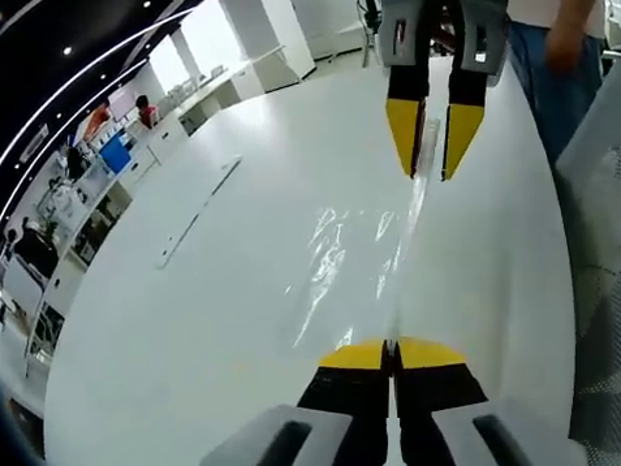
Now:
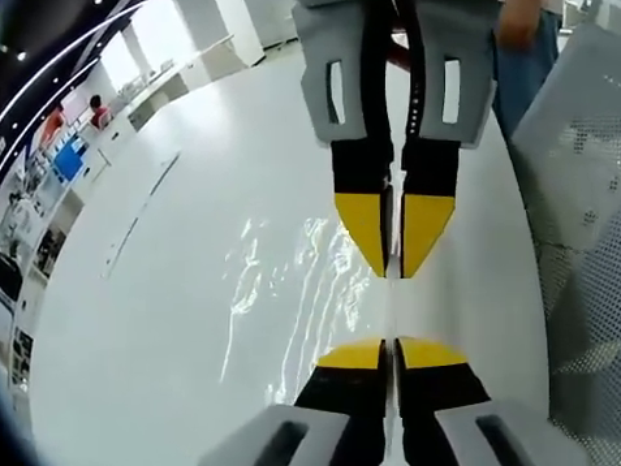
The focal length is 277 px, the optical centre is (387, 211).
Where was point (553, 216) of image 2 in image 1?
[594, 239]
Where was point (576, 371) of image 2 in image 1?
[605, 390]
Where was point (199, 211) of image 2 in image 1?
[258, 216]
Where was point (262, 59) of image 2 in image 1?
[313, 70]
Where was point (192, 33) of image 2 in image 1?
[242, 41]
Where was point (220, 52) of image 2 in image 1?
[272, 62]
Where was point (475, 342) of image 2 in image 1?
[514, 352]
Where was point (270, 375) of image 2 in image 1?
hidden
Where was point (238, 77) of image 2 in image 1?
[295, 89]
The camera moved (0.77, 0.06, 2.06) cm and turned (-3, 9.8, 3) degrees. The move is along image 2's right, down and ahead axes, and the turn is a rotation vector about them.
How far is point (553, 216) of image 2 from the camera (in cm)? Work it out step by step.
In image 1: (594, 239)
Lens distortion: too large to triangulate
Estimated depth: about 21.7 cm
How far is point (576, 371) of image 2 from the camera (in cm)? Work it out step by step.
In image 1: (605, 390)
Lens distortion: too large to triangulate
Estimated depth: about 13.6 cm
